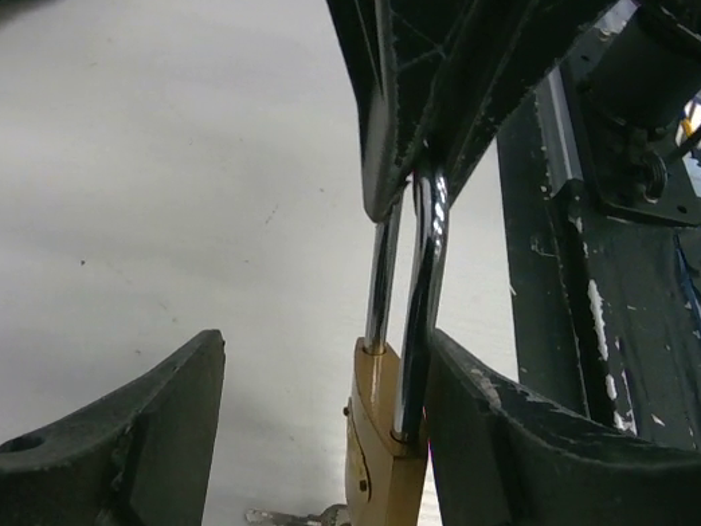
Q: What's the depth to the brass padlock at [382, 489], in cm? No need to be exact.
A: Maybe 13 cm.
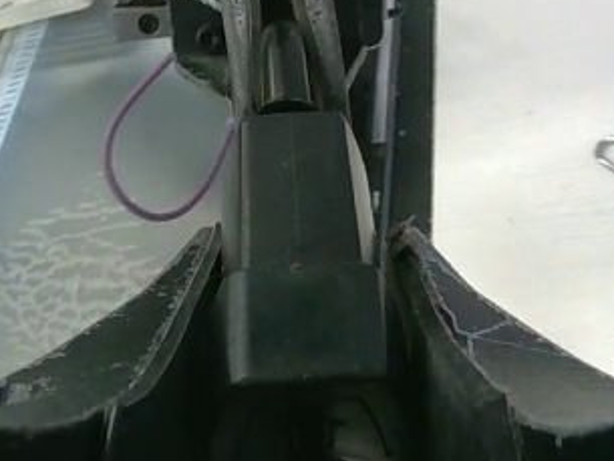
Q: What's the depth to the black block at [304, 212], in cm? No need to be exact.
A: Maybe 12 cm.
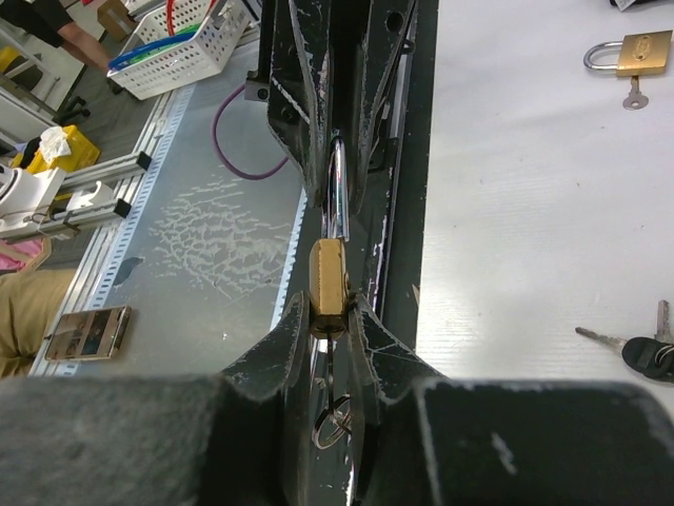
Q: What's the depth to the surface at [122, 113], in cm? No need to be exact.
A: Maybe 302 cm.
